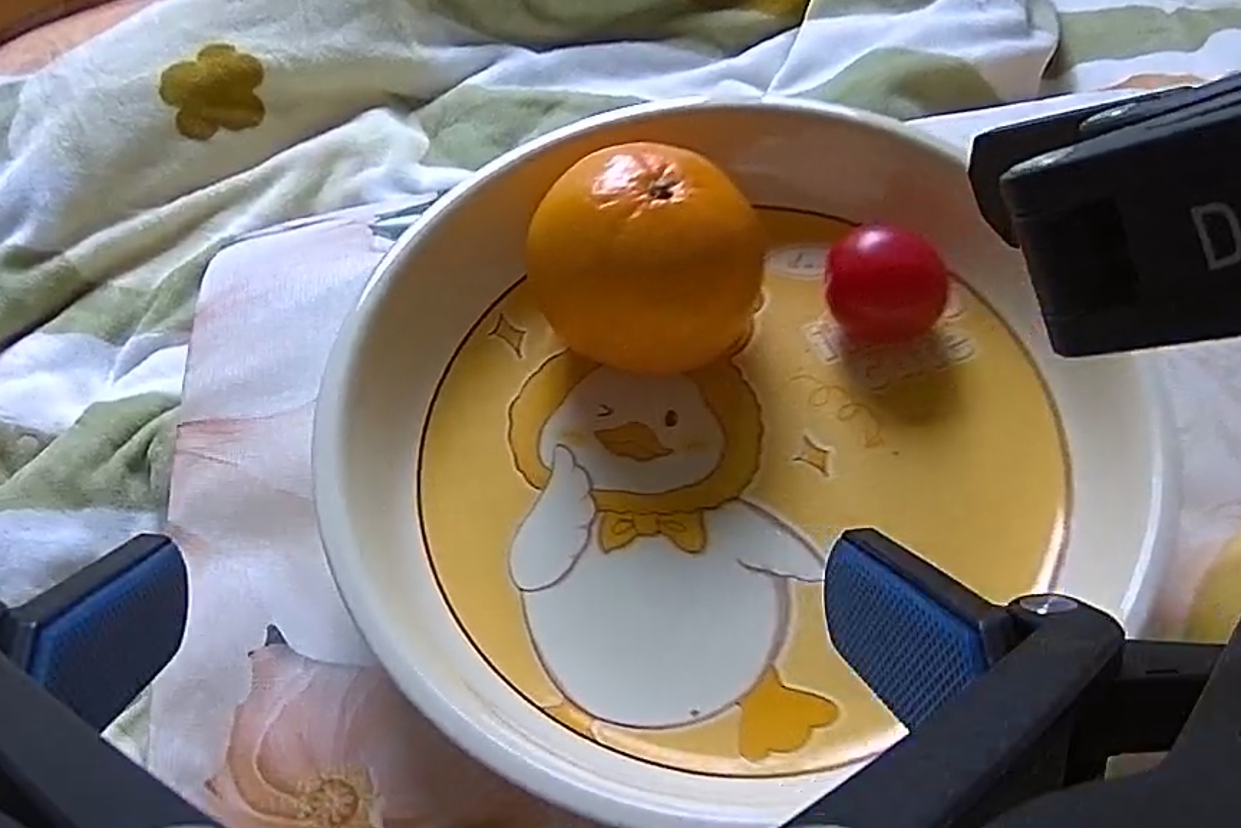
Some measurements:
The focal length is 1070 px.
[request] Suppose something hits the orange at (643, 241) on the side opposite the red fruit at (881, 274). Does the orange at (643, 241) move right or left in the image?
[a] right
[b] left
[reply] [a]
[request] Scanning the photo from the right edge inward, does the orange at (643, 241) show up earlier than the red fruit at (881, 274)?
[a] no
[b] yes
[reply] [a]
